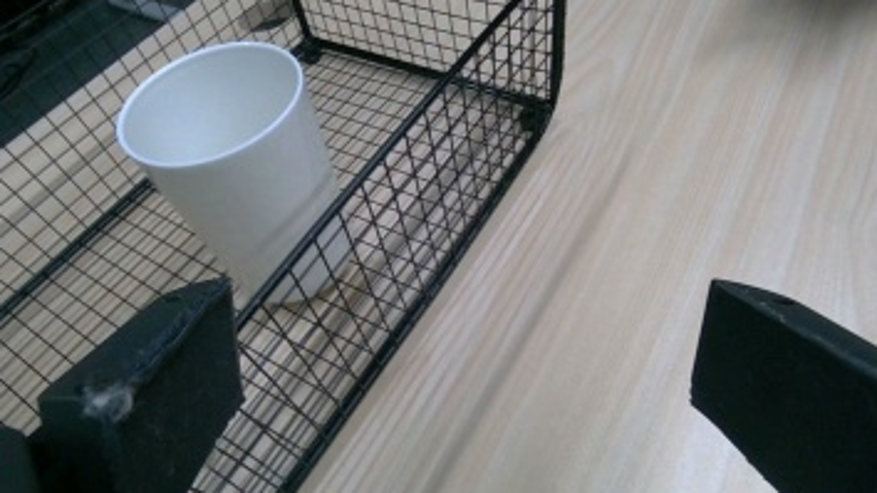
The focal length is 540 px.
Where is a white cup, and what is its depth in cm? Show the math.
Pixel: (234, 157)
Opposite edges: (175, 207), (306, 97)
Size in pixels = √((306 − 175)² + (207 − 97)²) = 171 px
Real size ≈ 6.4 cm
Depth = focal length × real size ÷ size in pixels = 540 × 6.4 ÷ 171 = 20.2 cm
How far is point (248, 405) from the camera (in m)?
0.25
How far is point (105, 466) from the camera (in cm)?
5.7
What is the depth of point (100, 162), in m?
0.37
